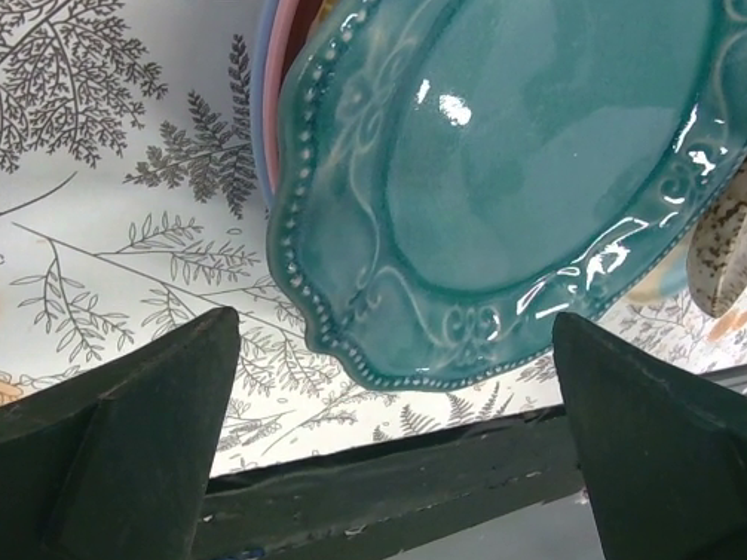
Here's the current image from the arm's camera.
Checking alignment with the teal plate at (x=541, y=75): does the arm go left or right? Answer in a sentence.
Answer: Measured against the claw, the teal plate at (x=541, y=75) lies right.
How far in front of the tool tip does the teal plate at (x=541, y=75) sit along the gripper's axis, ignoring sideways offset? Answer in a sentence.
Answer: Depth-wise, along the approach, the teal plate at (x=541, y=75) lies in front of the fingers by 2.6 in.
